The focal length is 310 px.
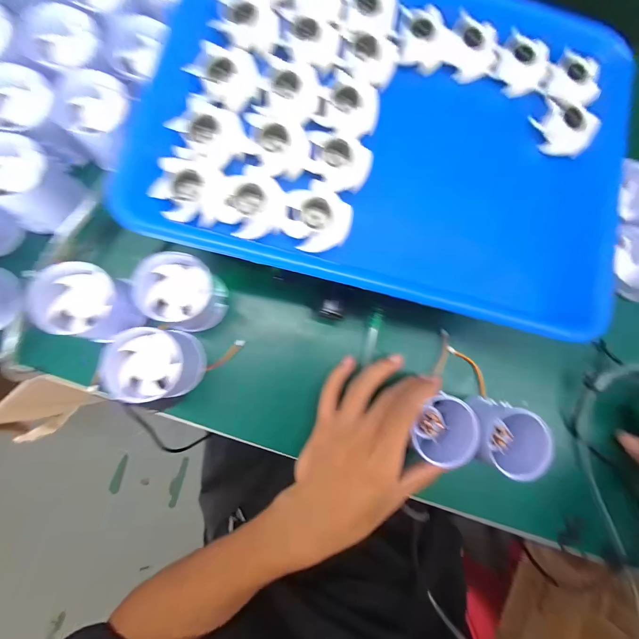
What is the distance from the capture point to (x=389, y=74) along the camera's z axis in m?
0.230

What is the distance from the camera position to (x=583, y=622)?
1.339 ft

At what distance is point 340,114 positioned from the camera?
0.708 ft

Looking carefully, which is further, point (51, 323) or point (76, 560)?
point (76, 560)

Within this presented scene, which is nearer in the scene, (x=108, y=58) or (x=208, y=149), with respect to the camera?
(x=208, y=149)

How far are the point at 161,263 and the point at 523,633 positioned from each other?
72.1 cm

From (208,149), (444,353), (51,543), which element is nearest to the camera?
(208,149)

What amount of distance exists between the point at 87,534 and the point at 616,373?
224.5 centimetres

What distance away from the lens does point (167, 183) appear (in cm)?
19.7

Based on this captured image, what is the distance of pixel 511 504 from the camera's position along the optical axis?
31.6 cm

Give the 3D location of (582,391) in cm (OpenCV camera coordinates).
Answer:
(24.5, 6.7, 28.5)

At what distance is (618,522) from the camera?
28.0 cm

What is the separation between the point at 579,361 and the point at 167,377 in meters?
0.362

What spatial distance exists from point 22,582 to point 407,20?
2.358 m

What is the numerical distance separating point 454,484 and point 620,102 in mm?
387

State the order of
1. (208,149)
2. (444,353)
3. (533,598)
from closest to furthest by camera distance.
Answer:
(208,149)
(444,353)
(533,598)

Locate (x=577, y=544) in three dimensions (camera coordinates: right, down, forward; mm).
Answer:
(233, 204, 277)

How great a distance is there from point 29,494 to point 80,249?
5.898ft

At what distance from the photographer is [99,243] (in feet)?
0.874

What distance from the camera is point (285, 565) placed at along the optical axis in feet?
0.766

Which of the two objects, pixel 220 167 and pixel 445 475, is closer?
pixel 220 167

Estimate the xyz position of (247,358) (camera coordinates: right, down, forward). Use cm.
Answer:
(-7.2, 3.9, 30.4)

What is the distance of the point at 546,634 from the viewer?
0.441 metres
